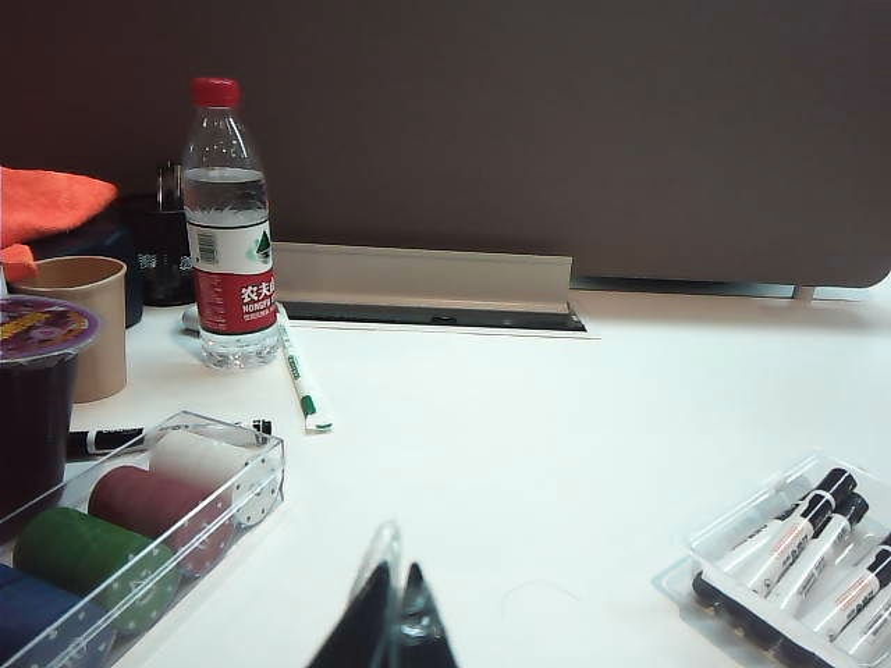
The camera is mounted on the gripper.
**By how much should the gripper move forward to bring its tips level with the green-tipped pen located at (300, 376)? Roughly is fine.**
approximately 0.37 m

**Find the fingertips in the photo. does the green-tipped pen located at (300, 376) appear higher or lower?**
higher

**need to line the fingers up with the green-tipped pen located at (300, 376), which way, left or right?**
left

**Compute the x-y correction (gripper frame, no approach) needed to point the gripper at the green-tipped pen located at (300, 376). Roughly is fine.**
0.12 m left; 0.20 m down

